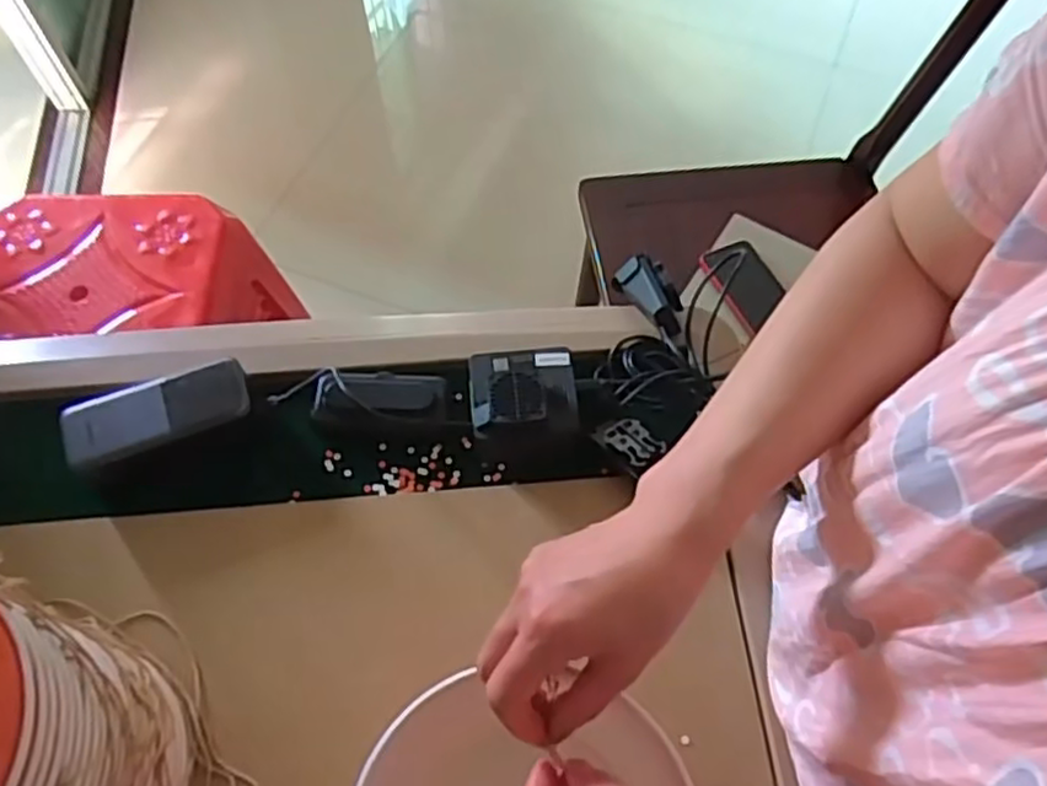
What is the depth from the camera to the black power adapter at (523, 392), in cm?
60.1
